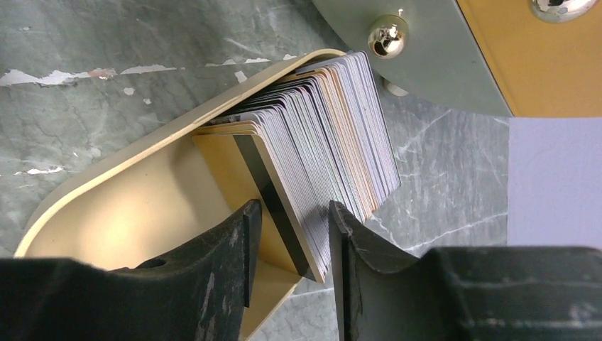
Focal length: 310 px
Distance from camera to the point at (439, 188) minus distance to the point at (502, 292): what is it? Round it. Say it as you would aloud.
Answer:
Thirty-two centimetres
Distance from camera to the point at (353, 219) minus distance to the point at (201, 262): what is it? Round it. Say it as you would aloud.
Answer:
Four centimetres
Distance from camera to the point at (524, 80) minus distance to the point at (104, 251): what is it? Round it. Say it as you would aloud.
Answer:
Three centimetres
